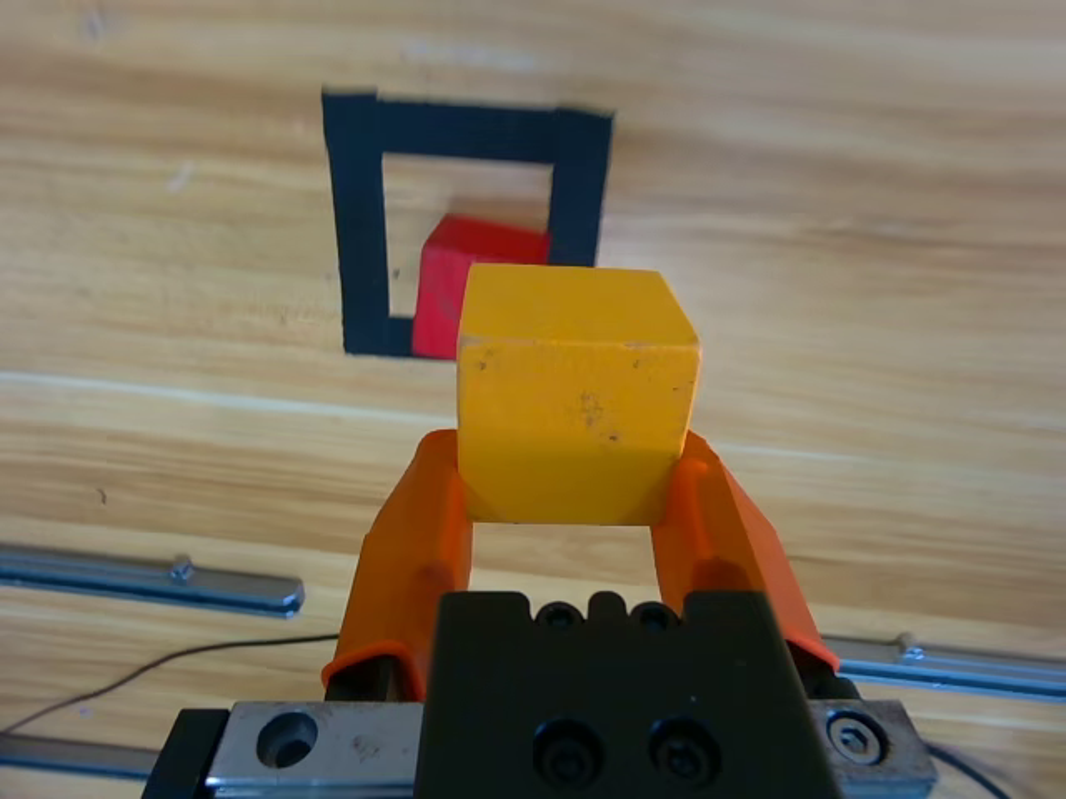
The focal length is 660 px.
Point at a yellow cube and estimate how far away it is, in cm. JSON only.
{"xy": [578, 357], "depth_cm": 11.5}
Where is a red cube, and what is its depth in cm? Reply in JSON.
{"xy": [460, 242], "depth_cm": 22.1}
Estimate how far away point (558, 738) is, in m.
0.067
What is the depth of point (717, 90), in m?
0.216
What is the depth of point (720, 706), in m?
0.068
